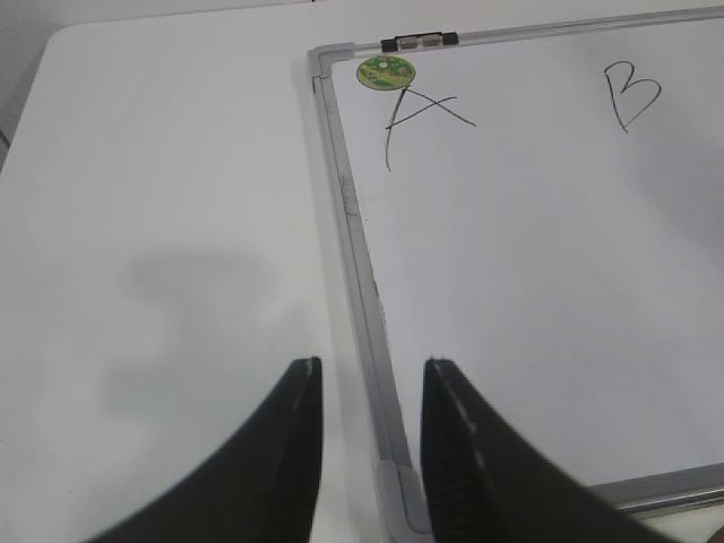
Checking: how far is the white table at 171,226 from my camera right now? around 43.1 cm
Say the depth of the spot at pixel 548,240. around 41.7 cm
